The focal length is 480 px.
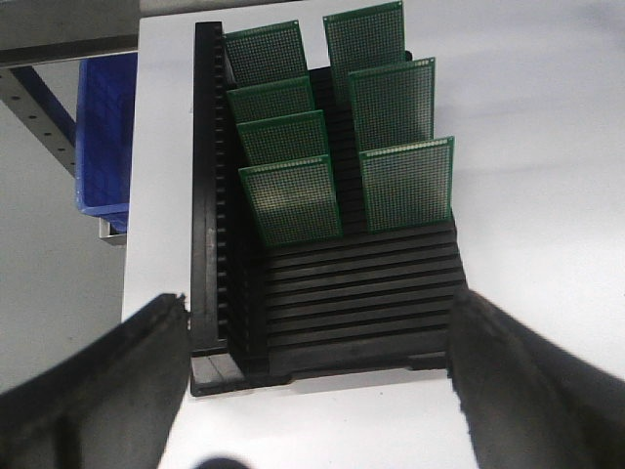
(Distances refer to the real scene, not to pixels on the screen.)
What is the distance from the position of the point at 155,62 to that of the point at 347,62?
202mm

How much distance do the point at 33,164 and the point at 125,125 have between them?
0.50 metres

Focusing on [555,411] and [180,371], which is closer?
[555,411]

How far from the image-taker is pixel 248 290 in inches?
13.63

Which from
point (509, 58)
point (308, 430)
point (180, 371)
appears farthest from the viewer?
point (509, 58)

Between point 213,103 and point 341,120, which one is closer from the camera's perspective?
point 213,103

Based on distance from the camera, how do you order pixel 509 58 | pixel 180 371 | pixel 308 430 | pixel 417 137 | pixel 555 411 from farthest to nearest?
pixel 509 58 → pixel 417 137 → pixel 308 430 → pixel 180 371 → pixel 555 411

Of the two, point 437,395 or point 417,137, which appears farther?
point 417,137

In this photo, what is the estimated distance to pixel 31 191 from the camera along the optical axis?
4.268 feet

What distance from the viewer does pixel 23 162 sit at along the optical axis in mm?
1342

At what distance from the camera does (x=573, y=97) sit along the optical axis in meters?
0.43

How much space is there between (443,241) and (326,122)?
0.451 ft

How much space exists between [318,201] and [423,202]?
0.07 m

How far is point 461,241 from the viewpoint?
379mm

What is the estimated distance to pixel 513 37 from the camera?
18.30 inches

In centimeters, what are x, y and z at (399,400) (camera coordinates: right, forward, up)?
(6.0, 33.2, -12.9)

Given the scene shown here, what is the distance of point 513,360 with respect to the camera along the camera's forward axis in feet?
0.27

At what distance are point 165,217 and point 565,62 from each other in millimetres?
388

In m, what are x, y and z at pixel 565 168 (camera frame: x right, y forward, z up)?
(0.211, 0.402, 0.037)

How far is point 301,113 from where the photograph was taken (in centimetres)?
31.9

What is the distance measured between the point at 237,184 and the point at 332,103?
0.12m

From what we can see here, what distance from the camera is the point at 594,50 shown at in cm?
45.4

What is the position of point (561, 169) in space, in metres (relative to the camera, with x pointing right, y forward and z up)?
(0.206, 0.402, 0.036)
